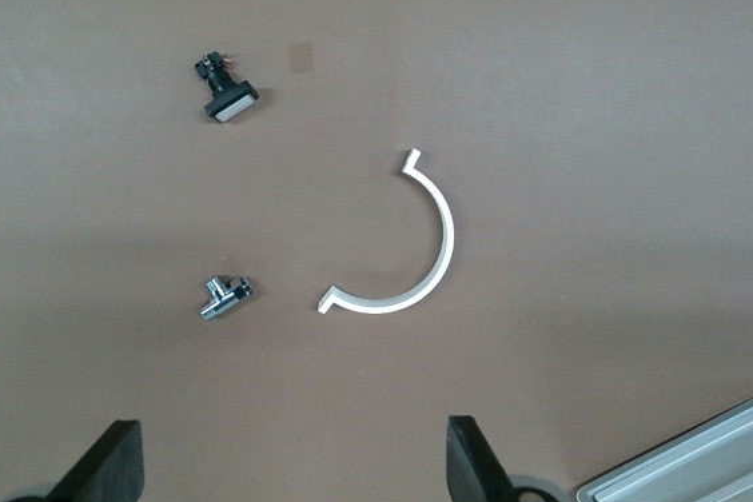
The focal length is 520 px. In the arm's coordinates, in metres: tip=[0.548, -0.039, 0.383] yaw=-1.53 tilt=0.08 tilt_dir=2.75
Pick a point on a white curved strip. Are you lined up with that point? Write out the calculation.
White curved strip: at (335, 295)
Where the gripper would land: (332, 235)
Gap right in the picture ≈ 0.004 m
Gap up in the picture ≈ -0.061 m
Picture right, in the arm's axes = (cos(yaw), sin(yaw)) = (cos(-1.53), sin(-1.53)) = (0.041, -0.999)
Picture up, in the arm's axes = (-sin(yaw), cos(yaw)) = (0.999, 0.041)
Move = gap right × picture right + gap up × picture up = 0.004 × (0.041, -0.999) + (-0.061) × (0.999, 0.041) = (-0.061, -0.006) m
Goal = tip + move = (0.548, -0.039) + (-0.061, -0.006) = (0.487, -0.045) m
Distance to move = √((-0.061)² + (-0.006)²) = 0.061 m
Lined up (within 0.02 m)? 0.061 ≥ 0.02, so no
